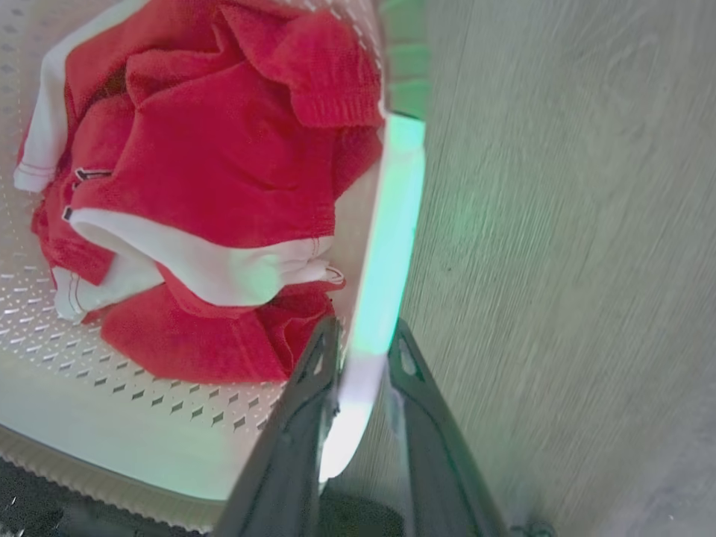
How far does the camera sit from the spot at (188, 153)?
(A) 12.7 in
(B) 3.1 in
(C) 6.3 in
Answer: C
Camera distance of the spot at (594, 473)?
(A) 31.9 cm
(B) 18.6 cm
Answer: A
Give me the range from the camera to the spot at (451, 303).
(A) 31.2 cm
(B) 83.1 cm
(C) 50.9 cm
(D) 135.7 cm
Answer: A
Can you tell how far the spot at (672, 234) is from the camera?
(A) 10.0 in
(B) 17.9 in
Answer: A
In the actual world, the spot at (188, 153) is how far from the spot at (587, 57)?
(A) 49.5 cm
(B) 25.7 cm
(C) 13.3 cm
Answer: B
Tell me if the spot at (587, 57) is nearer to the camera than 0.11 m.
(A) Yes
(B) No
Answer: B
